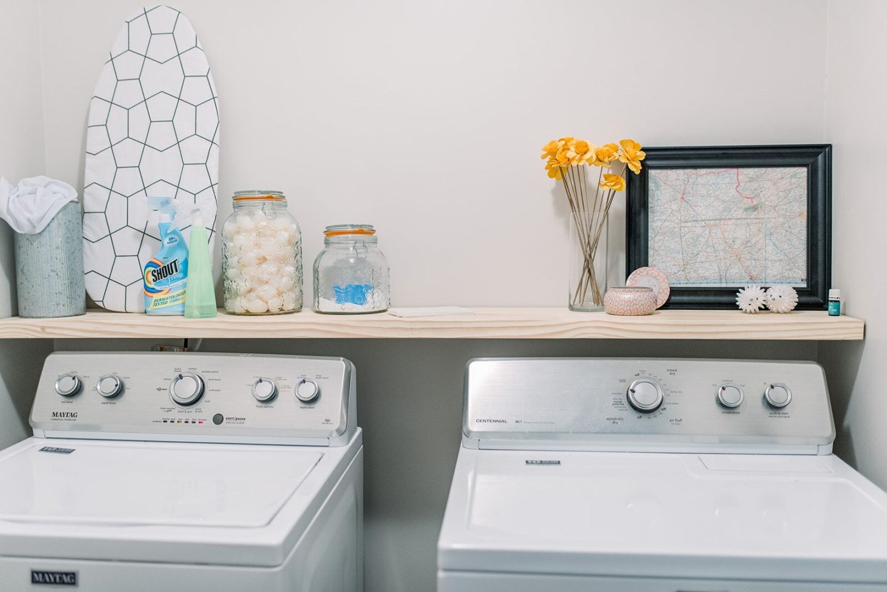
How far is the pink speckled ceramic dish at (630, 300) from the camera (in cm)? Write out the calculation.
Edge pixels: (603, 300), (657, 300)
Physical size ≈ 11.7 cm
Size in the image = 657 - 603 = 54 px
Focal length ≈ 650 px
Depth = focal length * physical size / size in the image = 650 * 11.7 / 54 = 140.8 cm
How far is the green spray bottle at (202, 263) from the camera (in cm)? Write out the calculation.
Edge pixels: (198, 209), (198, 318)
Physical size ≈ 24.8 cm
Size in the image = 318 - 209 = 109 px
Depth = focal length * physical size / size in the image = 650 * 24.8 / 109 = 147.9 cm
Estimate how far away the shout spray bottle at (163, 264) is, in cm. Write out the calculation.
Edge pixels: (171, 198), (162, 315)
Physical size ≈ 27.7 cm
Size in the image = sqrt((171 - 162)^2 + (315 - 198)^2) = 117 px
Depth = focal length * physical size / size in the image = 650 * 27.7 / 117 = 153.9 cm
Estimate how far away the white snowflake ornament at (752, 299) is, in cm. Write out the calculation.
Edge pixels: (735, 299), (766, 299)
Physical size ≈ 6.8 cm
Size in the image = 766 - 735 = 31 px
Depth = focal length * physical size / size in the image = 650 * 6.8 / 31 = 142.6 cm
